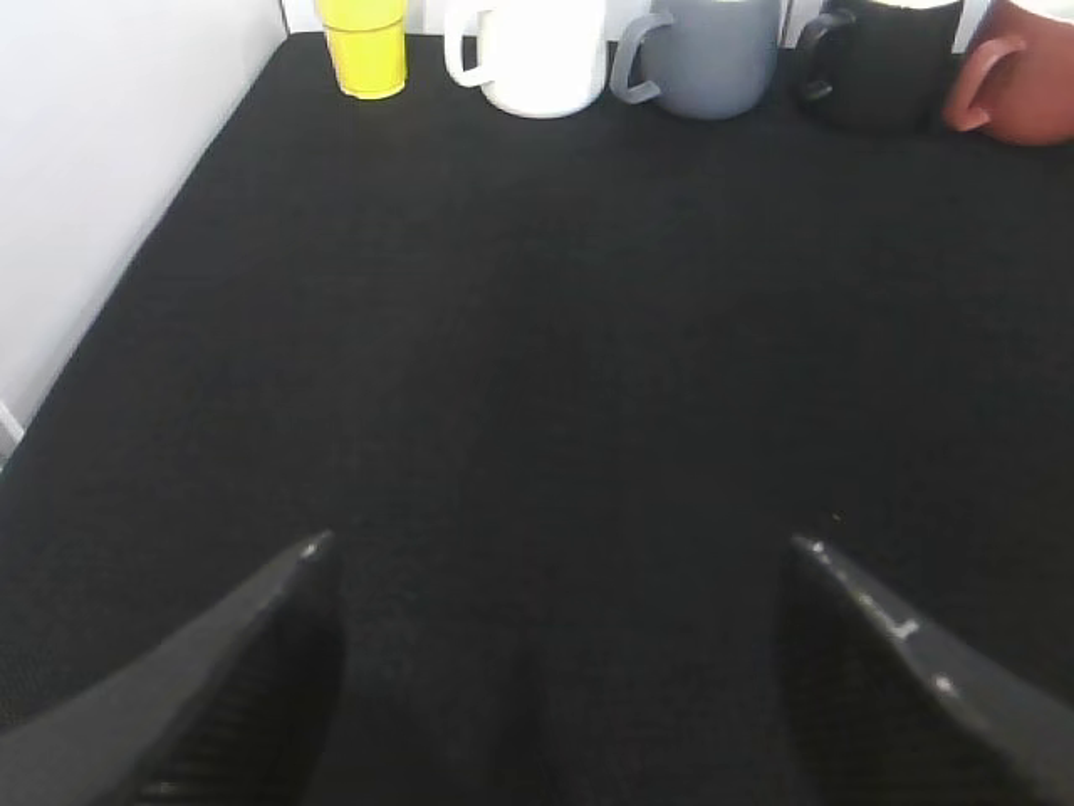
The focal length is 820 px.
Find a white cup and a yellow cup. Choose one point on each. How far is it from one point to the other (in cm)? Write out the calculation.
White cup: at (534, 51), depth ≈ 49.9 cm
Yellow cup: at (364, 44), depth ≈ 52.7 cm
Difference in the image plane ≈ 10.9 cm
Depth difference = 52.7 − 49.9 = 2.8 cm
Distance = √(difference in the image plane² + depth difference²) = √(10.9² + 2.8²) = 11.3 cm
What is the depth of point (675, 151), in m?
0.50
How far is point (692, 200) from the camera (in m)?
0.46
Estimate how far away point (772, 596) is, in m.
0.29
